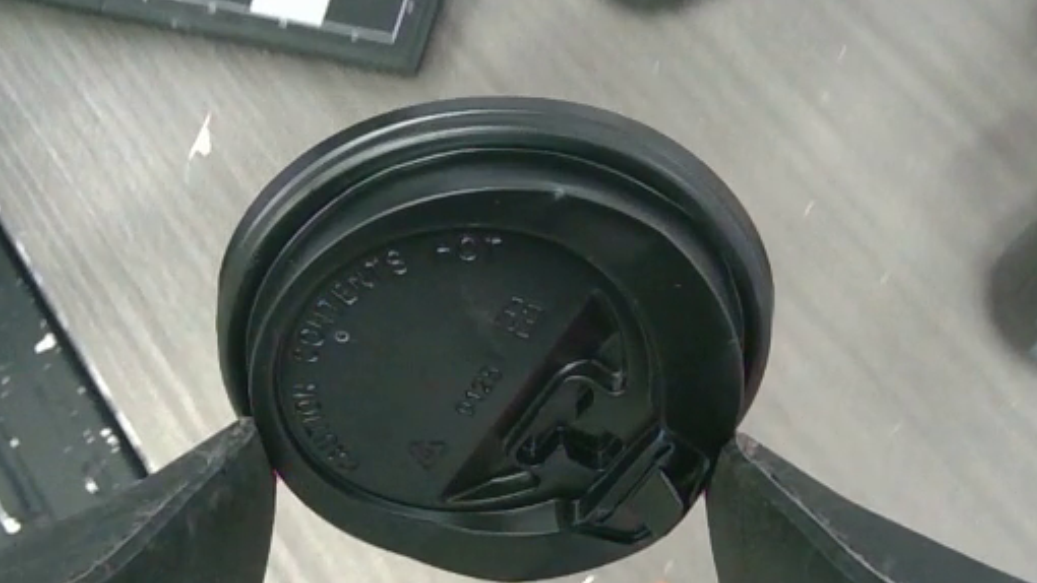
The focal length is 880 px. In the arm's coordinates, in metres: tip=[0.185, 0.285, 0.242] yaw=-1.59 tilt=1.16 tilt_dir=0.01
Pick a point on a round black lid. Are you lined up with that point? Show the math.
Round black lid: at (497, 340)
Where the gripper would land, going straight down: (492, 446)
Gap right in the image ≈ 0.003 m
Gap up in the image ≈ 0.011 m
Image right, in the arm's axes = (cos(yaw), sin(yaw)) = (cos(-1.59), sin(-1.59)) = (-0.019, -1.000)
Image up, in the arm's axes = (-sin(yaw), cos(yaw)) = (1.000, -0.019)
Move = gap right × image right + gap up × image up = 0.003 × (-0.019, -1.000) + 0.011 × (1.000, -0.019) = (0.011, -0.003) m
Goal = tip + move = (0.185, 0.285) + (0.011, -0.003) = (0.196, 0.282) m
Distance to move = √(0.011² + (-0.003)²) = 0.011 m
Lined up (within 0.02 m)? 0.011 < 0.02, so yes
